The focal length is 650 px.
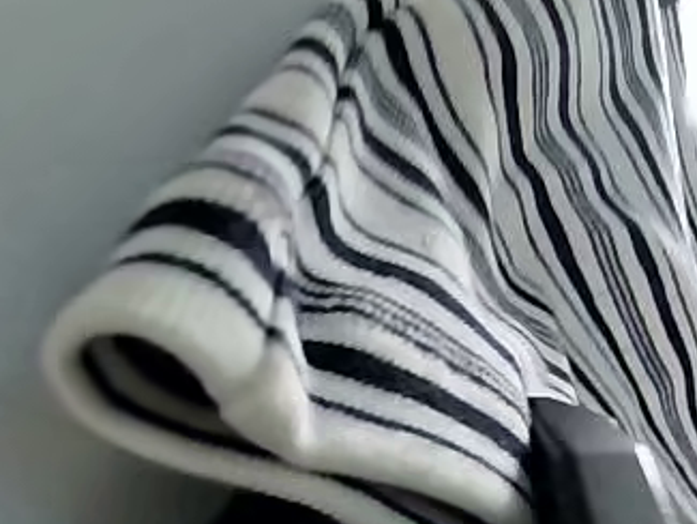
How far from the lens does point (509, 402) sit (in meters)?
0.075

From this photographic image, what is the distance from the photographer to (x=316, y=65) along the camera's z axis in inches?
3.62

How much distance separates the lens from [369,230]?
0.273 feet

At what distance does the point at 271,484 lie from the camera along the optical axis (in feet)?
0.206

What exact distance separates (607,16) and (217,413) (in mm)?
131

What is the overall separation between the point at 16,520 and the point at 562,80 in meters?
0.122

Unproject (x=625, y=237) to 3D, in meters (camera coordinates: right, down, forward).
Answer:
(0.062, -0.006, 0.141)

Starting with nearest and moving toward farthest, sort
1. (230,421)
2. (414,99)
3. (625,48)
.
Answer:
(230,421), (414,99), (625,48)

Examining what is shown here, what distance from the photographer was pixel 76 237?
7.7cm

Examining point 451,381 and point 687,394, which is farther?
point 687,394

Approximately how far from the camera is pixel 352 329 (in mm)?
70

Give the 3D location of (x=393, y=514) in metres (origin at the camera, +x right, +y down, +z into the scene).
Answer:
(0.004, 0.025, 0.061)

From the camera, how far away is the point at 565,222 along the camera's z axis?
0.132 m

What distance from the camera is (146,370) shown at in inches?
2.61

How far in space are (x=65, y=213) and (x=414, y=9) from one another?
60 mm

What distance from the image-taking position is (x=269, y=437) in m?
0.062

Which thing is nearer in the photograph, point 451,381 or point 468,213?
point 451,381

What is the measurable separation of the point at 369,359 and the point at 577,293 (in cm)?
8.1

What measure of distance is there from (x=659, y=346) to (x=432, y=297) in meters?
0.092

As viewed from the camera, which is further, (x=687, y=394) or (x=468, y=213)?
(x=687, y=394)

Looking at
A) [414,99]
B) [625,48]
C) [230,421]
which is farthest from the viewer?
[625,48]

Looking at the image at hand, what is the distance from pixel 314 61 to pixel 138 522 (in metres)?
0.060

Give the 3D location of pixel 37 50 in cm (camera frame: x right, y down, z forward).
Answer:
(-3.3, -2.2, 8.3)
